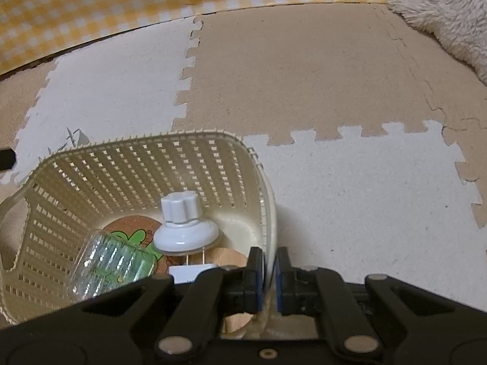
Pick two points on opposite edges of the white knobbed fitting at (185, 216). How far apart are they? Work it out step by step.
Real size ≈ 4.4 cm
Endpoints: (185, 191), (185, 254)
Size in the image = 254 − 191 = 63 px
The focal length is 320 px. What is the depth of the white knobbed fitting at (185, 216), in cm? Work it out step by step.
Distance = focal length × real size ÷ size in the image = 320 × 4.4 ÷ 63 = 22.3 cm
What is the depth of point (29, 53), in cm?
44.8
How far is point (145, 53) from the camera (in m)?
0.421
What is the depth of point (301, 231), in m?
0.253
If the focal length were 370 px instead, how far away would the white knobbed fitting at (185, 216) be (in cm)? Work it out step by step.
Distance = focal length × real size ÷ size in the image = 370 × 4.4 ÷ 63 = 25.8 cm
